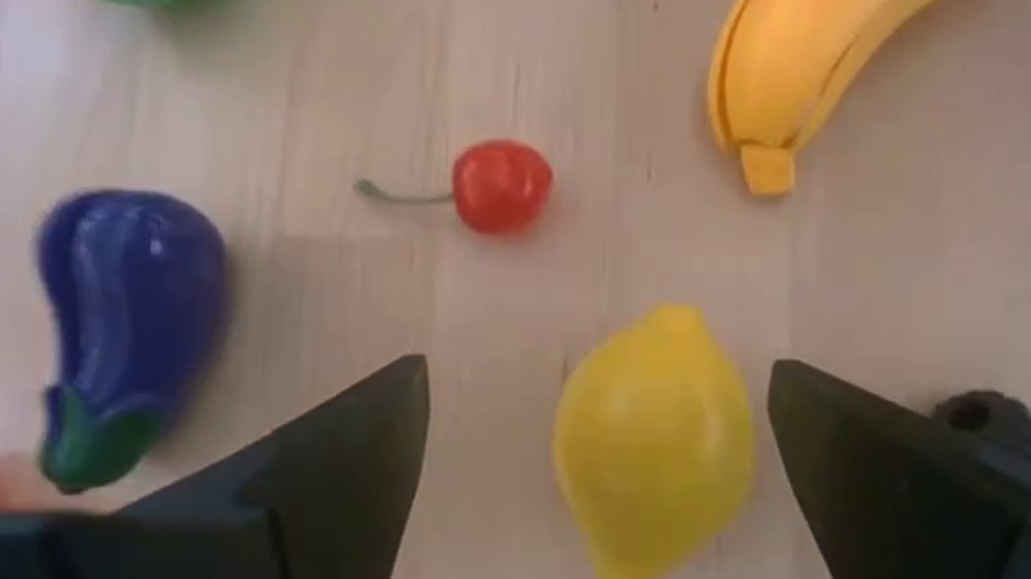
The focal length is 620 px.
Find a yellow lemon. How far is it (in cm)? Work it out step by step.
Location: (653, 427)
Edge pixels: (588, 355), (710, 538)
Apparent span = sqrt((710 - 588)**2 + (538 - 355)**2) = 220 px
Physical span ~ 4.5 cm
Depth = focal length * physical span / apparent span = 620 * 4.5 / 220 = 12.7 cm
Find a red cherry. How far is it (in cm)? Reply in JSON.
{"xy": [501, 171], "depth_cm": 15.0}
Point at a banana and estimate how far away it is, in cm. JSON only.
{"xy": [827, 0], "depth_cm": 14.0}
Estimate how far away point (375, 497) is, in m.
0.078
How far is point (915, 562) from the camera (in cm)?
7.3
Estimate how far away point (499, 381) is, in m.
0.166
